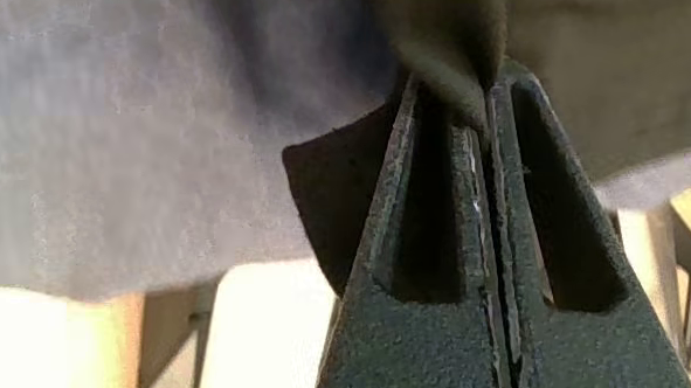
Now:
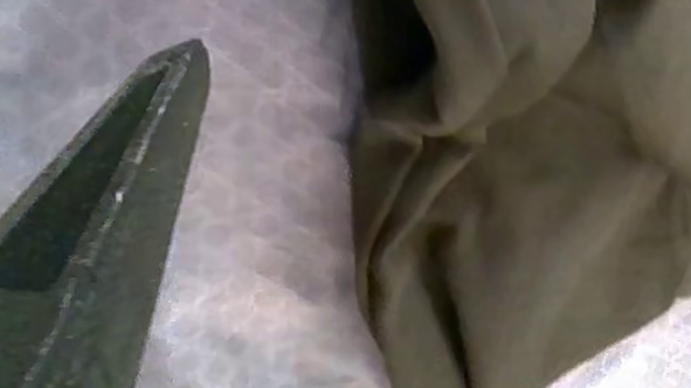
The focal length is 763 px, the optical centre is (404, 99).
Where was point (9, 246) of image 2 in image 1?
on the gripper
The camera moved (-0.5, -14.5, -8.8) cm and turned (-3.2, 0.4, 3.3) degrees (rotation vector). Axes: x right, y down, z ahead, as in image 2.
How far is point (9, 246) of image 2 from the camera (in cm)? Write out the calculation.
Same point in image 1: it moves with the camera, so can't triangulate
Depth ≈ 8.2 cm
